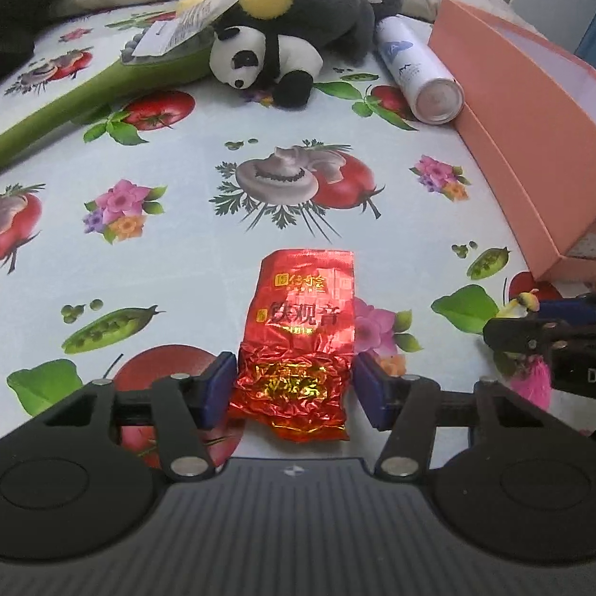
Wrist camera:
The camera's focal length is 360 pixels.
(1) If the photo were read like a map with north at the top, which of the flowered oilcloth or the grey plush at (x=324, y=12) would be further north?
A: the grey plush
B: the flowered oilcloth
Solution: A: the grey plush
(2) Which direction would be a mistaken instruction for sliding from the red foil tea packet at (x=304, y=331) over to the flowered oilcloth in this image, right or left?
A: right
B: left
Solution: A: right
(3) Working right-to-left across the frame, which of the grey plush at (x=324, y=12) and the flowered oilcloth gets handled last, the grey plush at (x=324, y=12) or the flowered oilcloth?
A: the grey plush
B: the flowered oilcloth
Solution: B: the flowered oilcloth
